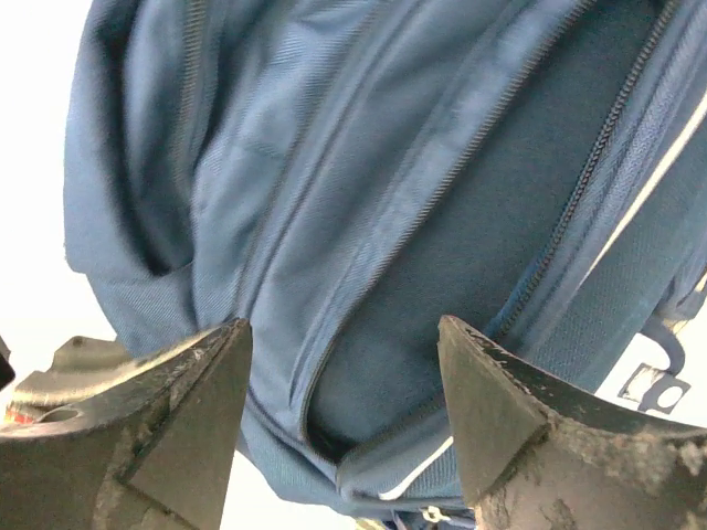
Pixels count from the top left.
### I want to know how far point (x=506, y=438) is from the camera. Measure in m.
0.09 metres

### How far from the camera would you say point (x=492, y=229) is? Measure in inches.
7 inches

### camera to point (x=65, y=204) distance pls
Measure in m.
0.18 metres

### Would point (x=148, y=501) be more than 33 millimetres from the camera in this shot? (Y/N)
Y

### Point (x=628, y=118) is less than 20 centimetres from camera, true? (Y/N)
Y

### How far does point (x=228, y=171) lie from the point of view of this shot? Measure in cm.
18 centimetres

